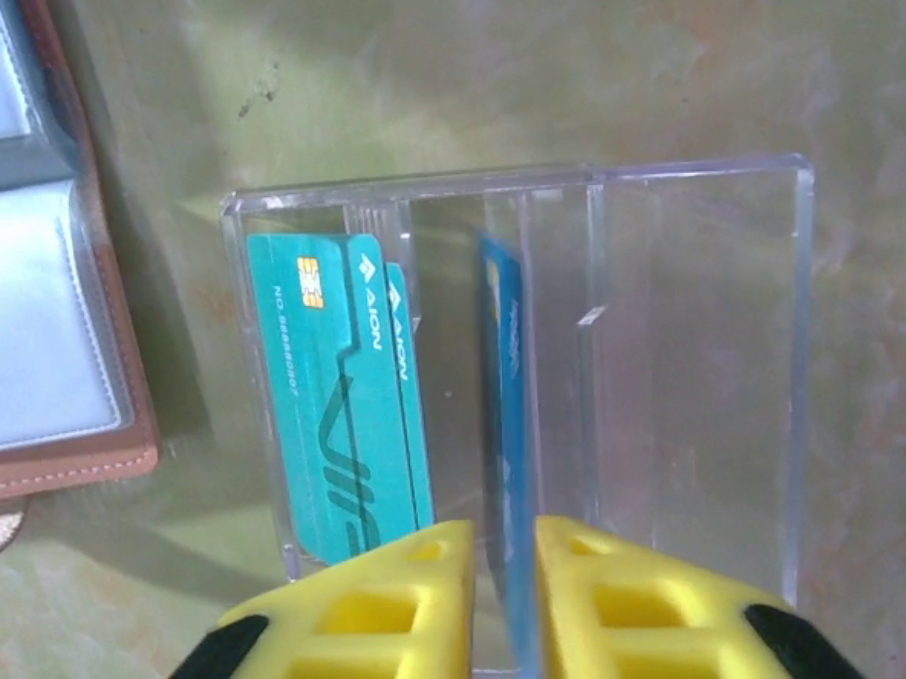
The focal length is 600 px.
Q: which way vertically in the image should the gripper go to back away from the teal credit card near column 328, row 318, down or up?
A: Down
Q: Advancing 0.09 metres: do the gripper fingertips stop short of the teal credit card near column 328, row 318? Yes or no?
A: No
Q: In the image, should the card holder near column 77, row 422 move up or down to reach the teal credit card near column 328, row 318?
A: Up
Q: Need to move the gripper away from the teal credit card near column 328, row 318 — which way sideways should it go?
A: Right
Q: Imagine someone sliding the card holder near column 77, row 422 over to the teal credit card near column 328, row 318. Right or left, in the image?
A: Right
Q: After the gripper moves 0.14 metres in its pointing direction, are the fingertips beyond the point level with the card holder near column 77, row 422? Yes or no?
A: Yes
